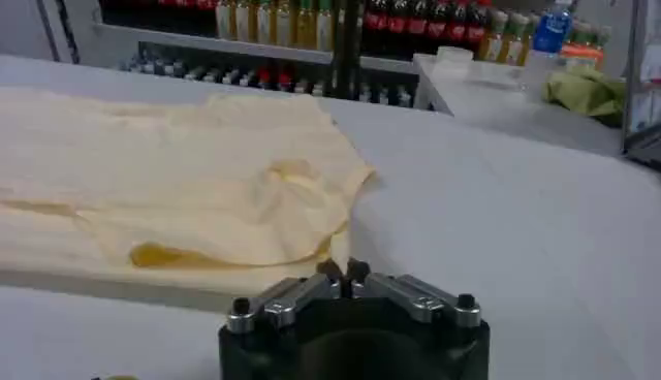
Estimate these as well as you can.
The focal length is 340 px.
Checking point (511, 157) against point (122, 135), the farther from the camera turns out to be point (511, 157).
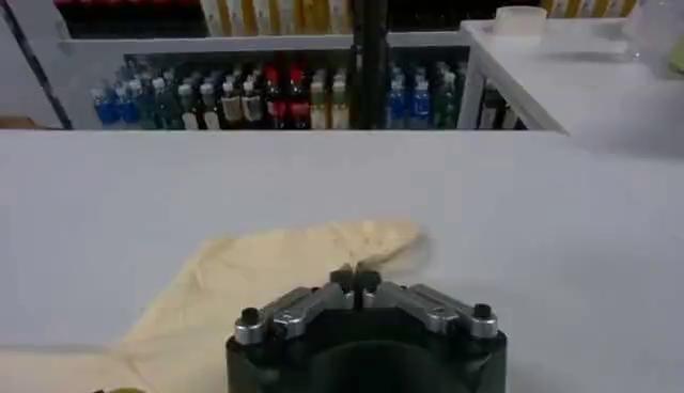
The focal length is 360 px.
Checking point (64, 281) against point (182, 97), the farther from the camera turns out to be point (182, 97).
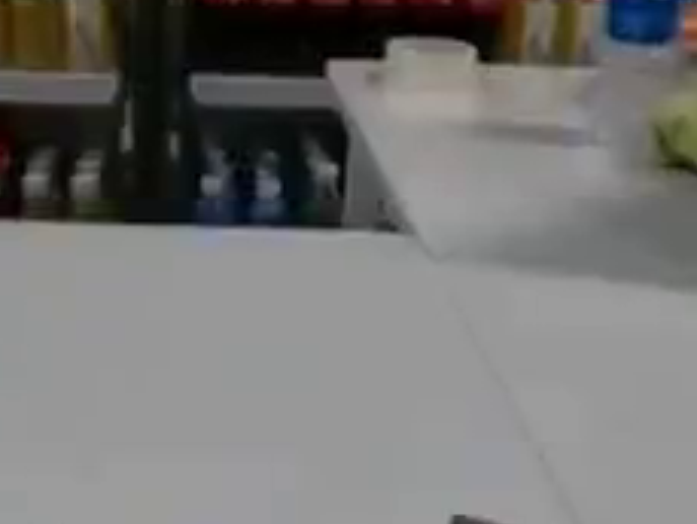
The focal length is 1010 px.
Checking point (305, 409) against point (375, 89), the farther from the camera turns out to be point (375, 89).
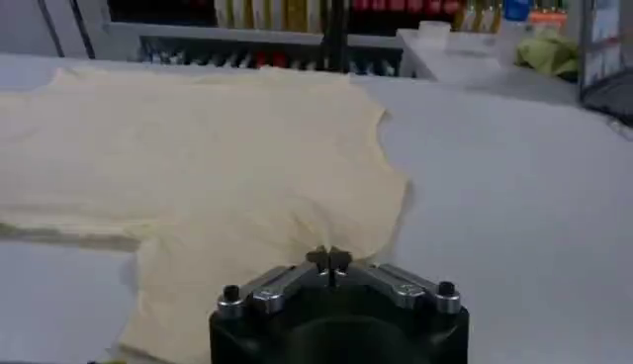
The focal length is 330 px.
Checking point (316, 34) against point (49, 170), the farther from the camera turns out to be point (316, 34).
